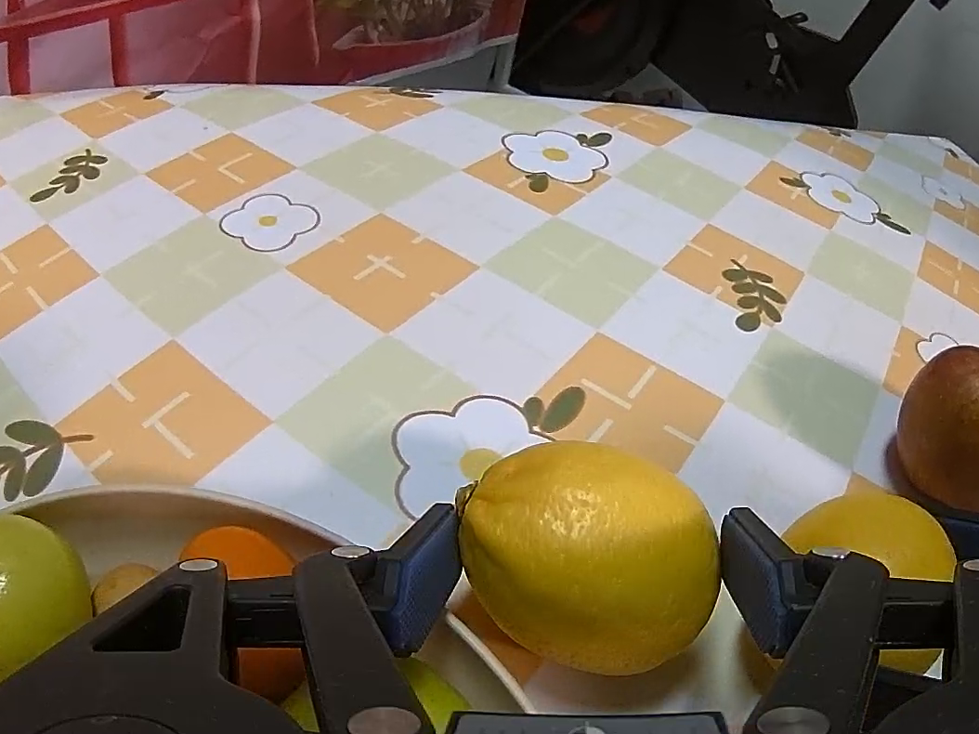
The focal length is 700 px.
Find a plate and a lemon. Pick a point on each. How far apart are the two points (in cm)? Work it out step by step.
Plate: at (114, 527), depth ≈ 14.1 cm
Lemon: at (589, 552), depth ≈ 13.1 cm
Difference in the image plane ≈ 11.9 cm
Depth difference = 14.1 − 13.1 = 1.0 cm
Total distance = √(difference in the image plane² + depth difference²) = √(11.9² + 1.0²) = 11.9 cm
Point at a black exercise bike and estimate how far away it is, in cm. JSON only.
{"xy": [609, 7], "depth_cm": 121.5}
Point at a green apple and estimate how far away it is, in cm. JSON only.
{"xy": [10, 586], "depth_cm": 10.2}
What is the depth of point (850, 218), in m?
0.389
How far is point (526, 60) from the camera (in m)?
1.340
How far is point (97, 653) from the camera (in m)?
0.063
